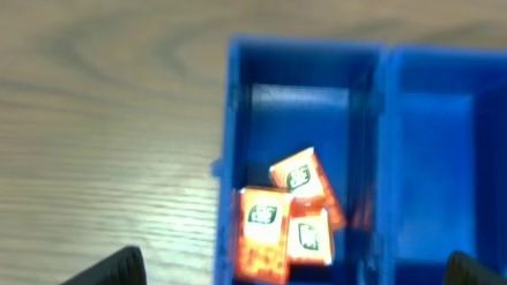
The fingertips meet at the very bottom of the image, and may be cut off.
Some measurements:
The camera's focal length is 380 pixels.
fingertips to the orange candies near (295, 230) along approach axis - 5 inches
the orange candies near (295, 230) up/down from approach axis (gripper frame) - down by 4 inches
